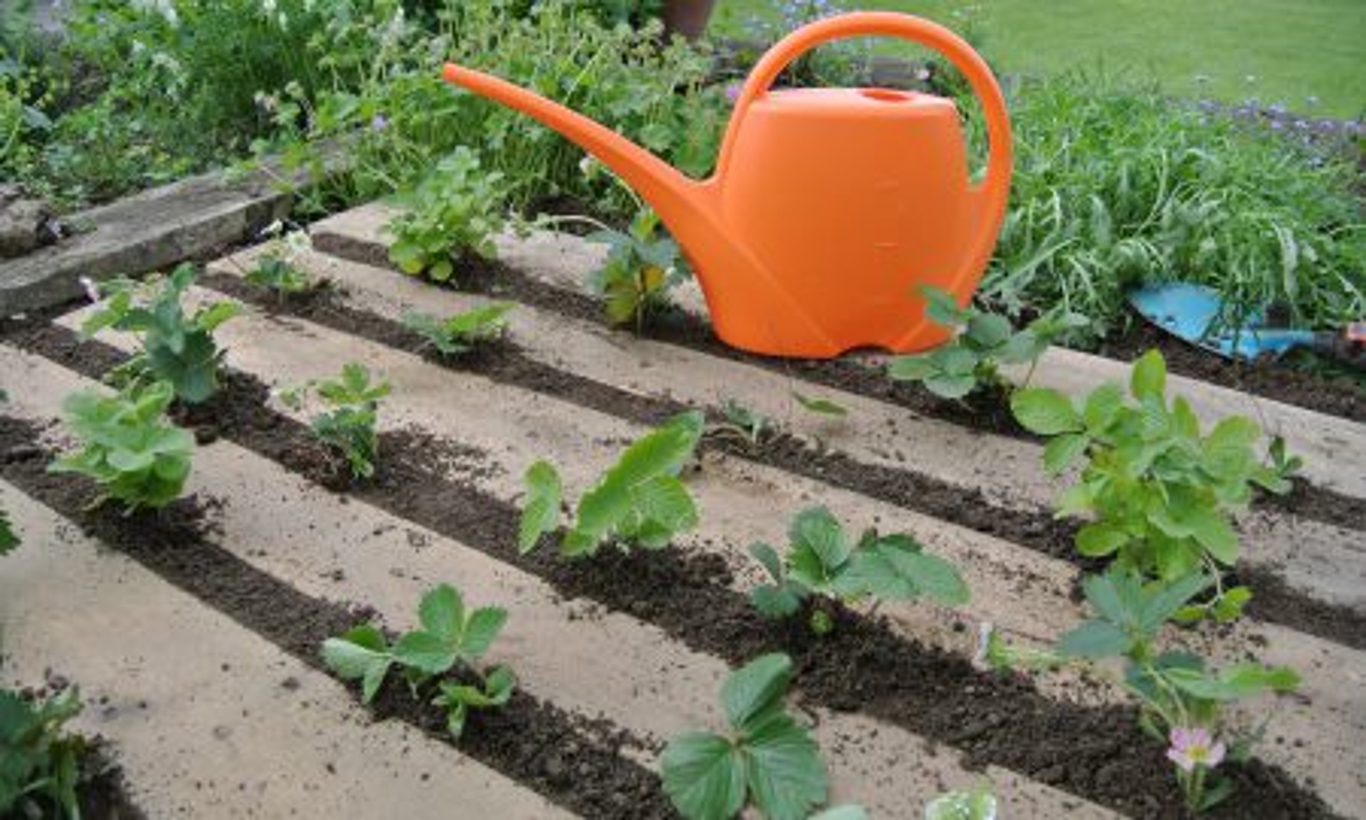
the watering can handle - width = 0.20 meters
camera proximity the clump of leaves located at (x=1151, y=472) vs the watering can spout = the clump of leaves
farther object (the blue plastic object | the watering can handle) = the blue plastic object
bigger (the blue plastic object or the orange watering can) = the orange watering can
